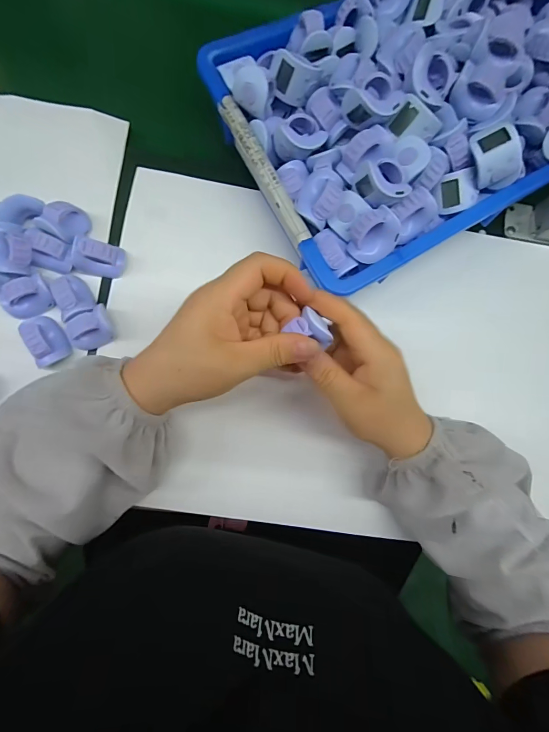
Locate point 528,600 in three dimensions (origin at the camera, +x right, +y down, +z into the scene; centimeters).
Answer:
(18.2, 16.8, 24.5)

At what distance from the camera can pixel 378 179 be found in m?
0.251

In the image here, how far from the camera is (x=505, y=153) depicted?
26.0 cm

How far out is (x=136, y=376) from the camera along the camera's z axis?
0.215 metres

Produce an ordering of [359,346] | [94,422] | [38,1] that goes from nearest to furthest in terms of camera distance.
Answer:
[94,422]
[359,346]
[38,1]

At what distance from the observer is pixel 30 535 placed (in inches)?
8.79

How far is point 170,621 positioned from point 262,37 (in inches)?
19.55

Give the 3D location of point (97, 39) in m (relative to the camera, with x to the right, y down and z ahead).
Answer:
(-0.735, -1.358, 1.424)

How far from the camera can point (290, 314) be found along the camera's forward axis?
23.4cm

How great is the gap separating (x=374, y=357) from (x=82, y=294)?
25.1cm

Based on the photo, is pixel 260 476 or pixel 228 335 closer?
pixel 228 335

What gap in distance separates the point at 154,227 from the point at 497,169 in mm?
306

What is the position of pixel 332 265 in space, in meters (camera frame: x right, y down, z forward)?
(0.046, -0.080, 0.274)

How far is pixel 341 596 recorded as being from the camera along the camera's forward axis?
297mm

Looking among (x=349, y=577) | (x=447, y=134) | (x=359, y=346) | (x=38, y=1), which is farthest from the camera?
(x=38, y=1)

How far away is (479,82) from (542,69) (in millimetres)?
88

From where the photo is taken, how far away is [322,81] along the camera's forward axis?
11.20 inches

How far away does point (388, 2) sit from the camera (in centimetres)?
31.1

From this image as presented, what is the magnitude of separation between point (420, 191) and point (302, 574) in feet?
1.109

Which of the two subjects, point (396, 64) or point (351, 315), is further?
point (396, 64)

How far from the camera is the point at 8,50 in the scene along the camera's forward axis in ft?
4.100

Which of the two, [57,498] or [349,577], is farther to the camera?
[349,577]

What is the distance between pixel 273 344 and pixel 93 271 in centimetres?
20.2
